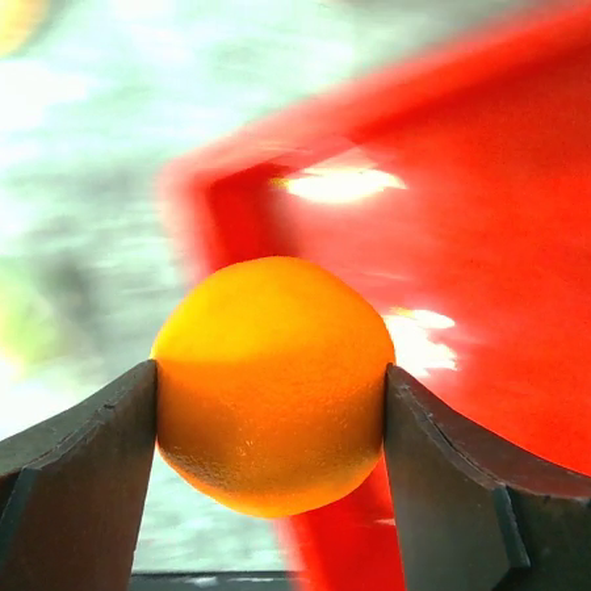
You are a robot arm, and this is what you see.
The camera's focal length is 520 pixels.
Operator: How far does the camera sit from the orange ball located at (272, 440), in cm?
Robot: I'd estimate 12.2cm.
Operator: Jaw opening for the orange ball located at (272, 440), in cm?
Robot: I'd put it at 5.8cm.
